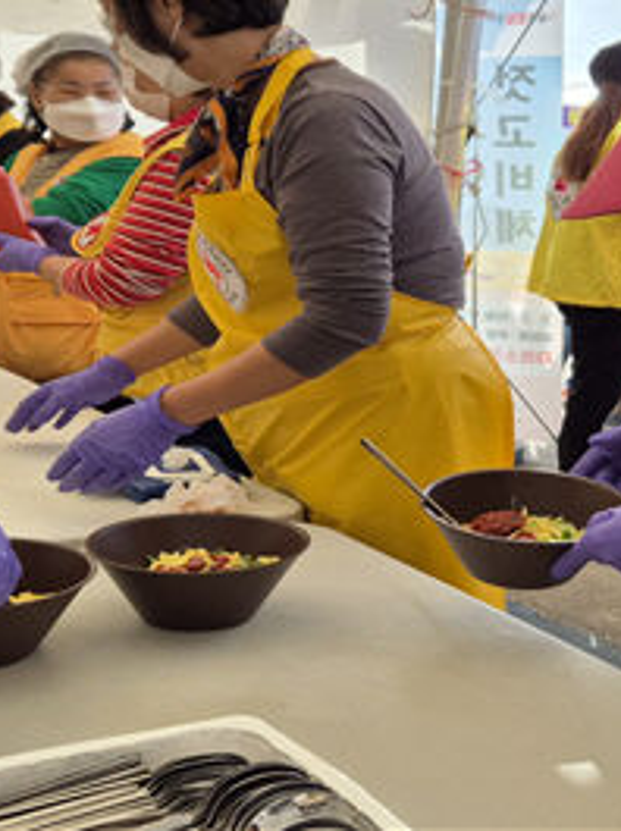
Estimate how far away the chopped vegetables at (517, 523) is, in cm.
136.0
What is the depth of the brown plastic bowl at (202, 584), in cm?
125.1
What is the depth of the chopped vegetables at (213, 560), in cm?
130.9
